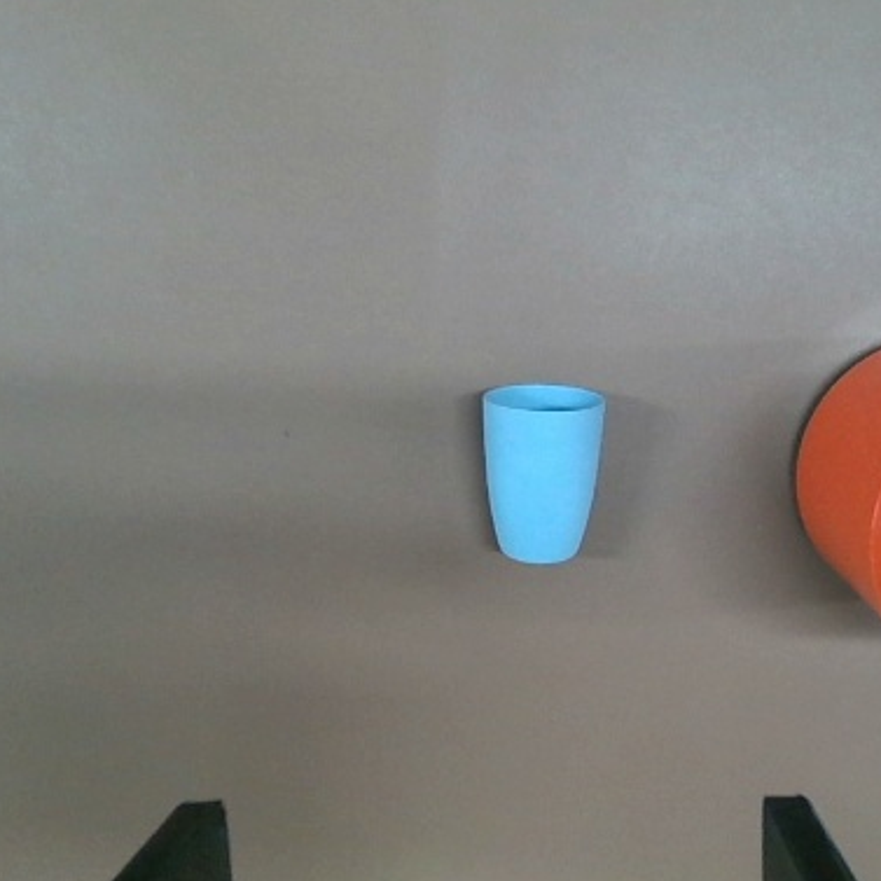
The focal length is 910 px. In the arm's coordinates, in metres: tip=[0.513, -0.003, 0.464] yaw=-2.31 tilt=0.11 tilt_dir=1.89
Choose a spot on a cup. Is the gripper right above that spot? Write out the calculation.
Cup: pixel (545, 473)
Spot straight below the gripper: (567, 442)
Gap right in the picture ≈ -0.014 m
Gap up in the picture ≈ -0.019 m
Picture right, in the arm's axes = (cos(yaw), sin(yaw)) = (cos(-2.31), sin(-2.31)) = (-0.674, -0.739)
Picture up, in the arm's axes = (-sin(yaw), cos(yaw)) = (0.739, -0.674)
Move = gap right · picture right + gap up · picture up = -0.014 · (-0.674, -0.739) + (-0.019) · (0.739, -0.674) = (-0.005, 0.023) m
Target = tip + move = (0.513, -0.003) + (-0.005, 0.023) = (0.508, 0.020) m
Length of the move = √((-0.005)² + 0.023²) = 0.024 m
Lined up (within 0.02 m)? 0.024 ≥ 0.02, so no
